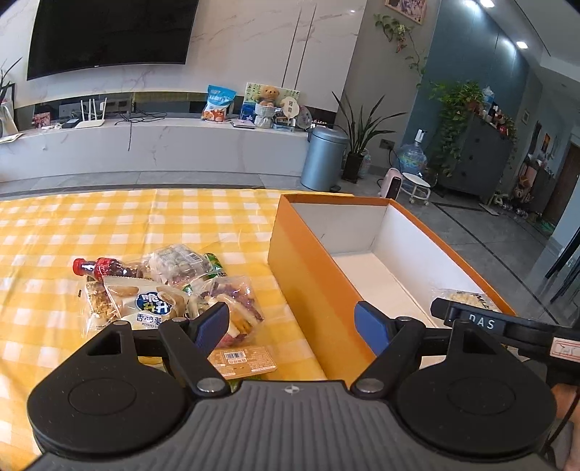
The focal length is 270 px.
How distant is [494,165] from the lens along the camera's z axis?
2.382 metres

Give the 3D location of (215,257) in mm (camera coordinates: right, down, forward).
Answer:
(-102, 22, 356)

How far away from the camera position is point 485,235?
1.913 m

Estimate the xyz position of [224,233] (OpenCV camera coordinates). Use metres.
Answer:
(-0.110, -0.013, 0.440)

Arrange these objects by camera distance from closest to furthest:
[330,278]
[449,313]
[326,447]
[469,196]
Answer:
[326,447] < [449,313] < [330,278] < [469,196]

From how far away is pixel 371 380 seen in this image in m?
0.060

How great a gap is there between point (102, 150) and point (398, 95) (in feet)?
7.368

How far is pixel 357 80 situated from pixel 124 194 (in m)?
1.925

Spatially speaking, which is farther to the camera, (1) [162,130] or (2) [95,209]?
(1) [162,130]

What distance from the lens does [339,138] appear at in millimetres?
1546

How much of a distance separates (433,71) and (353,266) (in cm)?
236.1

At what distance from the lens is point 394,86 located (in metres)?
1.862

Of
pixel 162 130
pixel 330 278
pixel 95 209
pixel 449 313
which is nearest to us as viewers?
pixel 449 313

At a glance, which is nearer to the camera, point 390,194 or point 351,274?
point 351,274

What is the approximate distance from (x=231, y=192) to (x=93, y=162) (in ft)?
4.365

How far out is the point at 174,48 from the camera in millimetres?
1191

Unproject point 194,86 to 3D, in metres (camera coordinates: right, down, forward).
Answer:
(-0.623, -1.001, 1.463)

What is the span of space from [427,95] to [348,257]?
2.289 metres

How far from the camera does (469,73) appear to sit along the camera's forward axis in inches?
73.46

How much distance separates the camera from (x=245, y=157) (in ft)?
5.361

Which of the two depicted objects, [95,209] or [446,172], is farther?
[446,172]

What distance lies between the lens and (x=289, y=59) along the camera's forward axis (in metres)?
1.544

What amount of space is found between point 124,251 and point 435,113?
104.15 inches
